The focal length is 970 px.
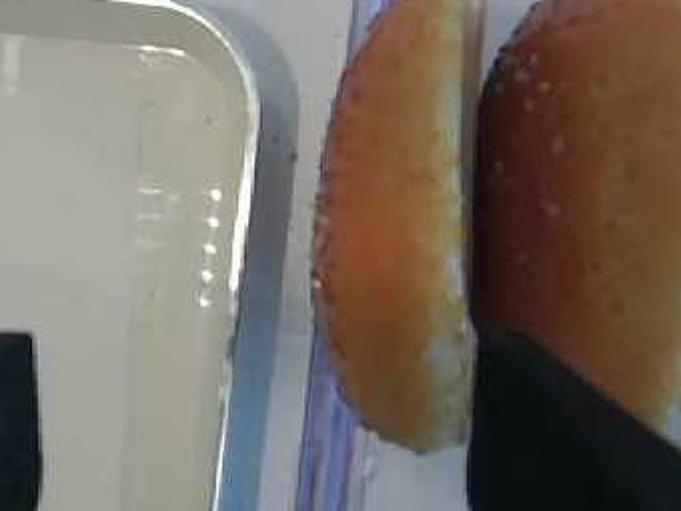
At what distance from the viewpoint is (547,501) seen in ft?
0.325

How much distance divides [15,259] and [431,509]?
127 mm

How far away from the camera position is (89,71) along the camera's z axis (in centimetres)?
25.3

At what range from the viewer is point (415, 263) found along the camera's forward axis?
0.157 meters

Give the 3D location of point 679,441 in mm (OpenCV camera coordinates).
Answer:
(83, 46, 255)

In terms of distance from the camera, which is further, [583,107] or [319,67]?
[319,67]

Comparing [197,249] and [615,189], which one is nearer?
[615,189]

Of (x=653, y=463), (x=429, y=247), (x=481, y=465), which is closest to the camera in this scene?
(x=653, y=463)

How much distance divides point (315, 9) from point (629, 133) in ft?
0.375

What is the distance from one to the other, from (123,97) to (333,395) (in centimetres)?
9.6

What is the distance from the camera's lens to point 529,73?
0.596ft

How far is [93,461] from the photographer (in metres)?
0.260

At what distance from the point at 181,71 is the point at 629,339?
0.139 metres

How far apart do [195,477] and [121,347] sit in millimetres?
39

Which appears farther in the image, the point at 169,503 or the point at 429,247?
the point at 169,503

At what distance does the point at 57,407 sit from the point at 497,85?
5.73 inches

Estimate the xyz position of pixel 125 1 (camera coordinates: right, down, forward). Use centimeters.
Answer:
(-5.2, -6.1, 22.9)

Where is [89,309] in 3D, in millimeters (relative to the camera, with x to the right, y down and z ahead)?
(-67, 15, 258)

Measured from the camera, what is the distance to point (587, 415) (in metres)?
0.098

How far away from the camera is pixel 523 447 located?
10.4 cm

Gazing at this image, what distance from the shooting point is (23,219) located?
256 mm

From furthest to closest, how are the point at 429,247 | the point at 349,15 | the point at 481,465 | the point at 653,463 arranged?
the point at 349,15
the point at 429,247
the point at 481,465
the point at 653,463

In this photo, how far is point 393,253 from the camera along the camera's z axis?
0.158 meters
